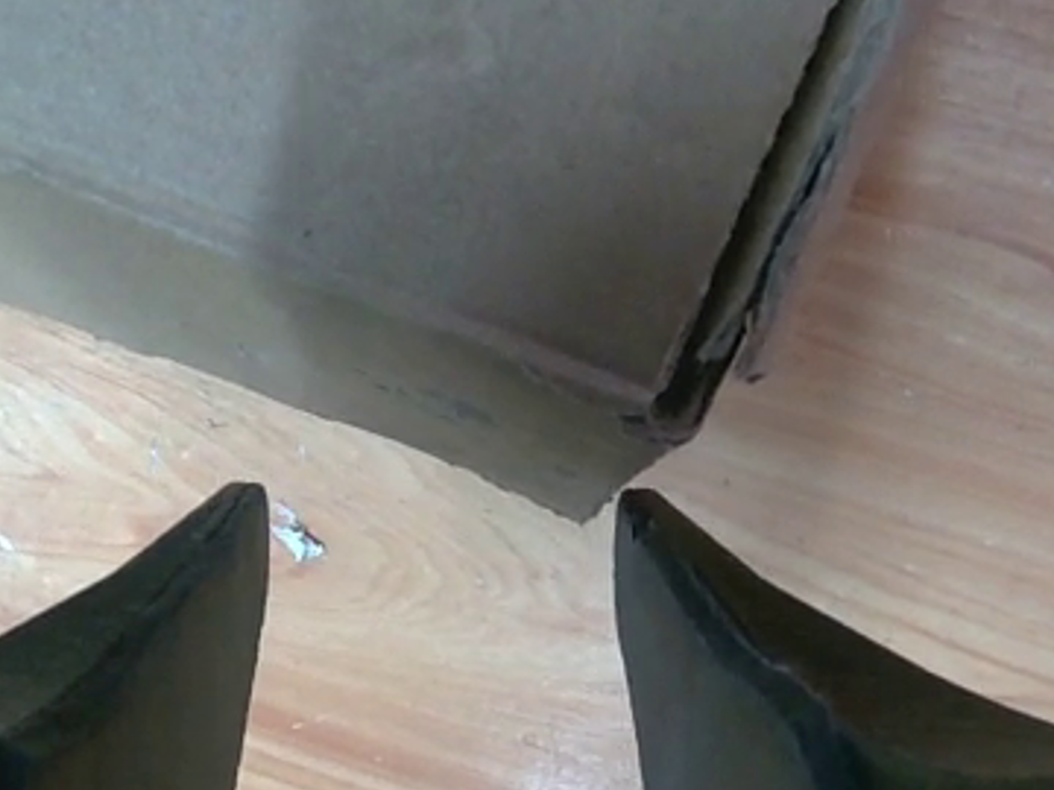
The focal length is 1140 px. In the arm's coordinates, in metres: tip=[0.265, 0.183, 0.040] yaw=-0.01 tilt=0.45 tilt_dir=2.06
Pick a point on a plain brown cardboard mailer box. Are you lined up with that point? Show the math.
Plain brown cardboard mailer box: pixel (387, 45)
Going straight down, the gripper lands at: (447, 409)
Offset right in the picture ≈ 0.011 m, ignoring height (the point only appears left of the landing spot because of the viewpoint)
Offset up in the picture ≈ 0.068 m
Picture right, in the arm's axes = (cos(yaw), sin(yaw)) = (cos(-0.01), sin(-0.01)) = (1.000, -0.010)
Picture up, in the arm's axes = (-sin(yaw), cos(yaw)) = (0.010, 1.000)
Move = offset right * picture right + offset up * picture up = 0.011 * (1.000, -0.010) + 0.068 * (0.010, 1.000) = (0.012, 0.068) m
Goal = tip + move = (0.265, 0.183) + (0.012, 0.068) = (0.277, 0.251) m
Distance to move = sqrt(0.012^2 + 0.068^2) = 0.069 m
Lined up (within 0.02 m)? 0.069 >= 0.02, so no
